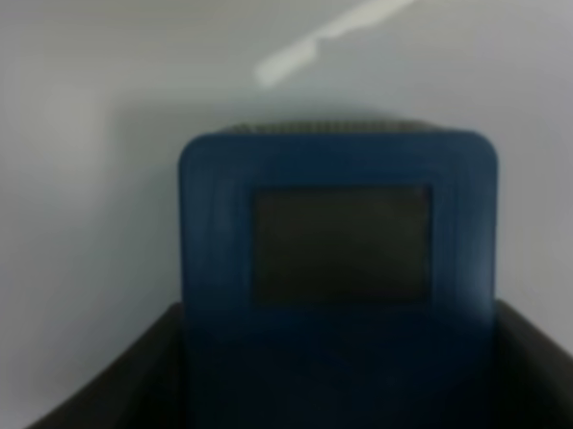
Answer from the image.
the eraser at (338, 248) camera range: 97 millimetres.
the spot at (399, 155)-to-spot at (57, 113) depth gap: 40 millimetres.
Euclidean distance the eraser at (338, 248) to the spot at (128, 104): 66 millimetres.
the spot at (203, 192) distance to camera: 96 millimetres.
